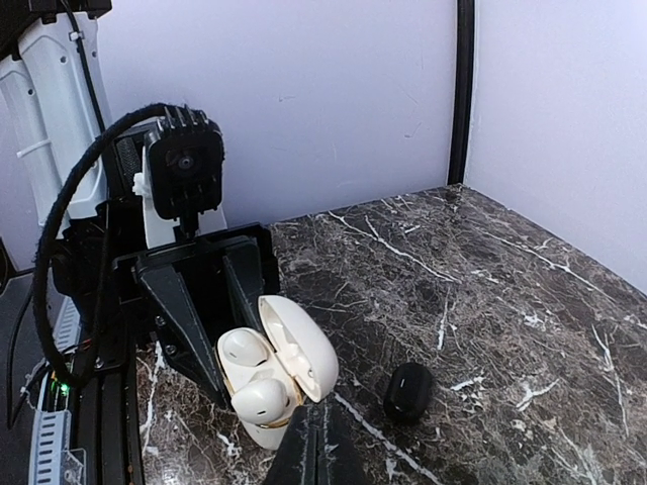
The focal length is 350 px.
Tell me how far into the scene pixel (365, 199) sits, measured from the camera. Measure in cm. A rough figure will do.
The depth is 75cm.
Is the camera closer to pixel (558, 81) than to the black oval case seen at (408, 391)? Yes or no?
No
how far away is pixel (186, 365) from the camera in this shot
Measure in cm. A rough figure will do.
It's 17cm away.
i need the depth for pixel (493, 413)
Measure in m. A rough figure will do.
Somewhere near 0.27m.
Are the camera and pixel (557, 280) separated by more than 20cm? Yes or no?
Yes
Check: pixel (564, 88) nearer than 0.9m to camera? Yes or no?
Yes
